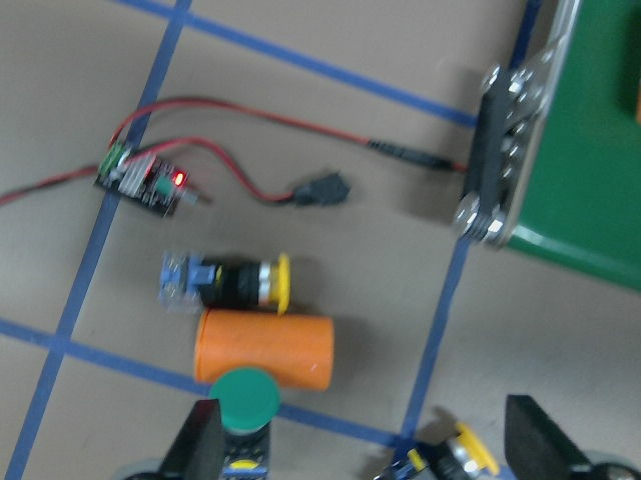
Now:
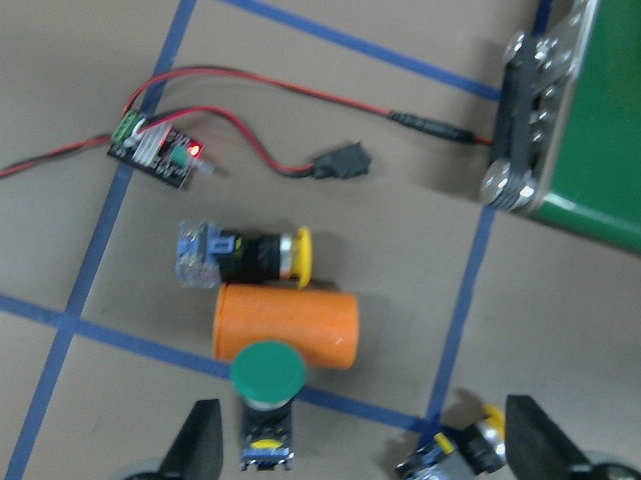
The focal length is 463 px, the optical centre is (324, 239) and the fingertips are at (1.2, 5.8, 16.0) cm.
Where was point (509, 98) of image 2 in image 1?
[483, 130]
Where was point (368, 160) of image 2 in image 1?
[346, 189]
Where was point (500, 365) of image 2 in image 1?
[474, 384]
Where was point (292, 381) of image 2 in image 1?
[269, 406]
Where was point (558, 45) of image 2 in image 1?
[533, 78]
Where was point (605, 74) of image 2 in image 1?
[575, 112]
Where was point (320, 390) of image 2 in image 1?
[298, 407]
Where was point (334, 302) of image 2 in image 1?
[310, 328]
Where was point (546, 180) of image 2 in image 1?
[513, 216]
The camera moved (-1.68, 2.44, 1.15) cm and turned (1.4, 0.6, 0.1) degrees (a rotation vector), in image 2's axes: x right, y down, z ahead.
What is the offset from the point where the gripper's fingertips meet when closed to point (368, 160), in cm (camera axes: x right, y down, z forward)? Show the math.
Match in image 1: (346, 189)
Lens distortion: small
With the camera's turn undone = (346, 189) rotated by (-1.4, -0.6, -0.1) degrees = (341, 200)
Disparity in y = 200 - 160 = 40 px
Pixels from centre = 200 - 239 = -39 px
Depth = (focal length * move down - pixels from centre * move ahead) / disparity = (463 * 2.44 - (-39) * 1.15) / 40 = (1129.72 - (-44.85)) / 40 = 1174.57 / 40 = 29.4 cm
Right of the camera = (x - centre x) * depth / focal length = (368 - 324) * 29.4 / 463 = 2.8 cm
Down from the camera = (y - centre y) * depth / focal length = (160 - 239) * 29.4 / 463 = -5.0 cm
Offset = (right, down, depth) - fingertips = (2.8, -5.0, 29.4) - (1.2, 5.8, 16.0) = (1.6, -10.8, 13.4) cm
Between the fingers? no
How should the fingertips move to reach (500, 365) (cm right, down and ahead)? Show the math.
Match in image 1: (474, 384)
Lens distortion: small
With the camera's turn undone = (474, 384) rotated by (-1.4, -0.6, -0.1) degrees = (470, 396)
Disparity in y = 396 - 365 = 31 px
Pixels from centre = 396 - 239 = 157 px
Depth = (focal length * move down - pixels from centre * move ahead) / disparity = (463 * 2.44 - 157 * 1.15) / 31 = (1129.72 - 180.55) / 31 = 949.17 / 31 = 30.6 cm
Right of the camera = (x - centre x) * depth / focal length = (500 - 324) * 30.6 / 463 = 11.6 cm
Down from the camera = (y - centre y) * depth / focal length = (365 - 239) * 30.6 / 463 = 8.3 cm
Offset = (right, down, depth) - fingertips = (11.6, 8.3, 30.6) - (1.2, 5.8, 16.0) = (10.4, 2.5, 14.6) cm
Between the fingers? no
